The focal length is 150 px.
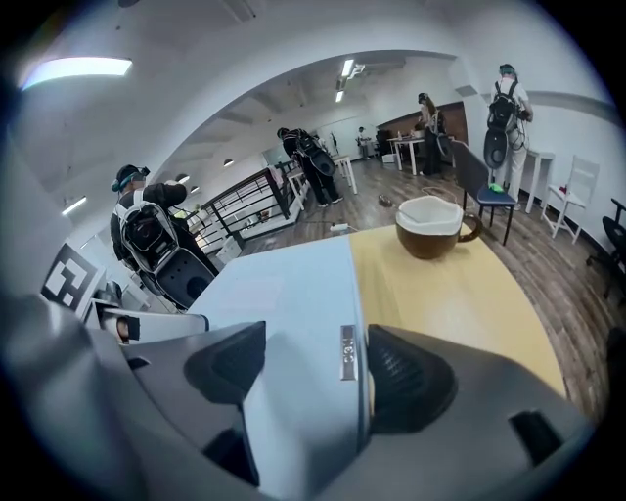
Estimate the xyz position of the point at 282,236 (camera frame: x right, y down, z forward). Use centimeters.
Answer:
(-52.8, -23.5, 231.0)

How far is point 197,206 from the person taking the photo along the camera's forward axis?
87.70 inches

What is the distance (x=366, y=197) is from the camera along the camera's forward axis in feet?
8.25

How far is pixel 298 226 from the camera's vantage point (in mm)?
2390

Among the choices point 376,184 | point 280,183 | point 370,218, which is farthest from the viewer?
point 376,184

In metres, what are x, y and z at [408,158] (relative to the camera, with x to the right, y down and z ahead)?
(2.979, -2.984, 3.804)

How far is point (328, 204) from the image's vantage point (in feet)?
9.12

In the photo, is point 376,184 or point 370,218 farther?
point 376,184

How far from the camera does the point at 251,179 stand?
2.17 metres

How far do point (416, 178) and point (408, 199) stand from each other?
115.9 centimetres

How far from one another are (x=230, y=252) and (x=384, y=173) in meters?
4.08

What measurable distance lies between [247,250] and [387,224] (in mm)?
2169

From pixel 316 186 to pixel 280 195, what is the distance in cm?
66.5

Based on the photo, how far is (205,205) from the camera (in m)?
2.38

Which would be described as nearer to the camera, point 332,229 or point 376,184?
point 332,229

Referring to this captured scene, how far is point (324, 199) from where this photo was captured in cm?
268.7

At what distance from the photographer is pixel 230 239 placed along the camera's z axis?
2265 millimetres
